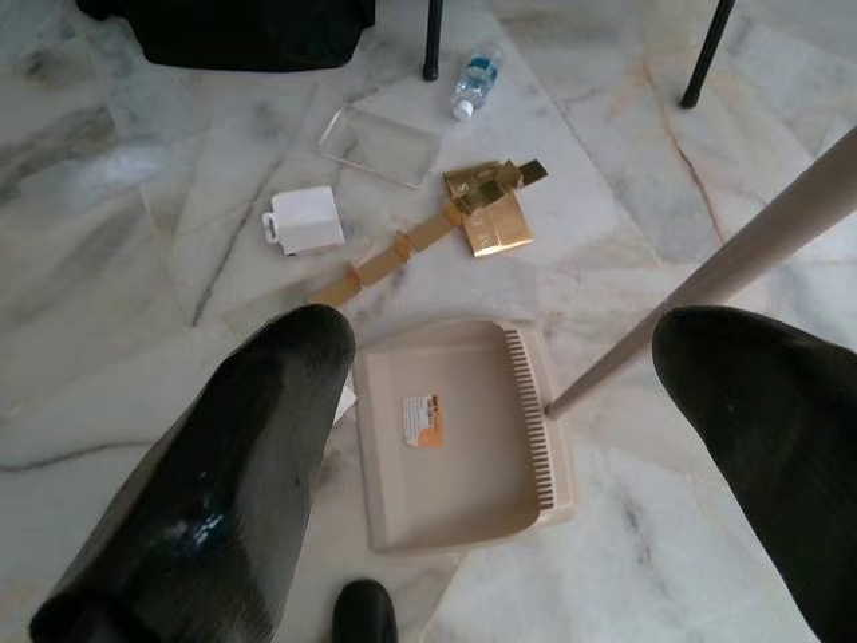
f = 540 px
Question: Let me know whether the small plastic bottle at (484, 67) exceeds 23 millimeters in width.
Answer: yes

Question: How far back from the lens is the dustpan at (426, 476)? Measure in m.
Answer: about 0.632 meters

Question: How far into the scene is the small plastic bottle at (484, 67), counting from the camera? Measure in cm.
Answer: about 81.5 centimeters

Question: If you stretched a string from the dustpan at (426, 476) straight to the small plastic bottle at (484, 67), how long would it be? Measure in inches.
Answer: about 23.6 inches

